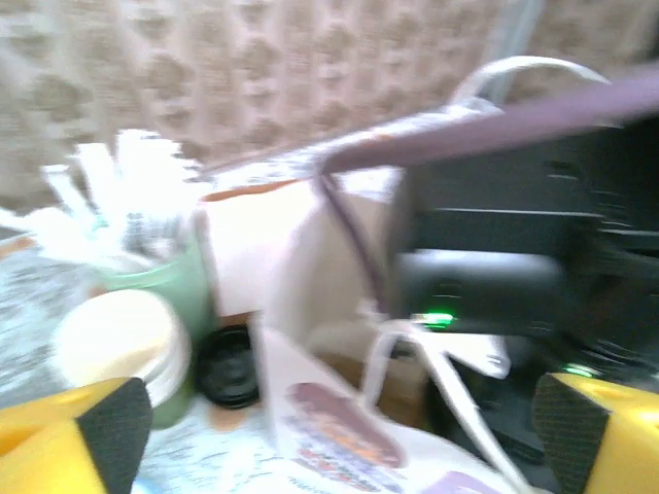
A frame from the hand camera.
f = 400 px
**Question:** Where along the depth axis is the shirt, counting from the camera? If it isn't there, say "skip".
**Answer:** skip

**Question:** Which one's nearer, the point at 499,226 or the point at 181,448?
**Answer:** the point at 499,226

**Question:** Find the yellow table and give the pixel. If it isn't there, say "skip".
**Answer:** skip

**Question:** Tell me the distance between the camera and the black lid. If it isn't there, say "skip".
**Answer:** around 448 mm

